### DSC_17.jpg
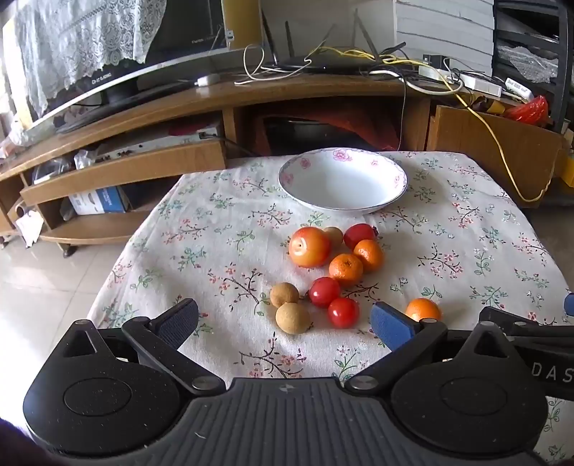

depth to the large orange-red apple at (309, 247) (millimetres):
264
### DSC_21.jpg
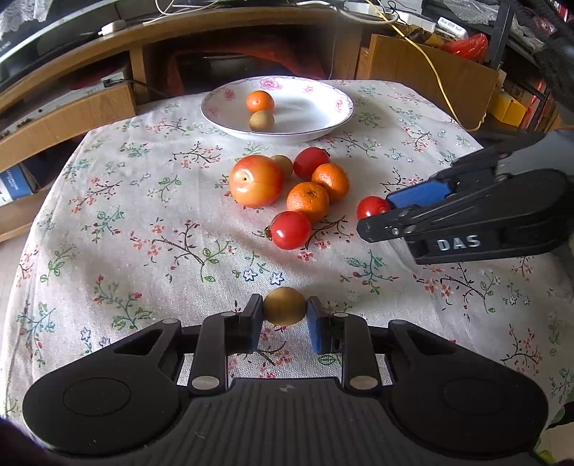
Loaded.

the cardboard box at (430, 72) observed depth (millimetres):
421
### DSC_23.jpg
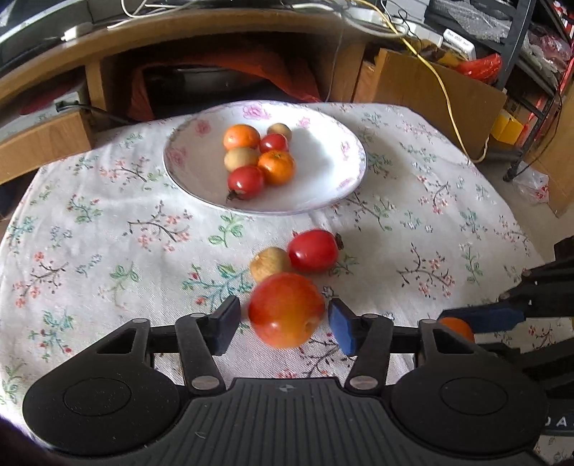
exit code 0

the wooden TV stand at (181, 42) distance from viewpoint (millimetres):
319
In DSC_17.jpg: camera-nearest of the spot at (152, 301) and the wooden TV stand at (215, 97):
spot at (152, 301)
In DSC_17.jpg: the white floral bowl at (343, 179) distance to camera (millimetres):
407
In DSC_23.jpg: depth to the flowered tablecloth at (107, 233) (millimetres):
185
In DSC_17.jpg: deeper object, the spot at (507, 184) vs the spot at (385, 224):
spot at (507, 184)
